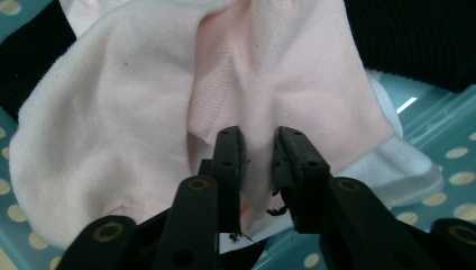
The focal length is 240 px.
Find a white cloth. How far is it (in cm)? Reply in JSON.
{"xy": [131, 104], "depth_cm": 10.8}
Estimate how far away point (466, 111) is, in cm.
13.9
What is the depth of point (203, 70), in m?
0.094
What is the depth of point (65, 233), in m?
0.106
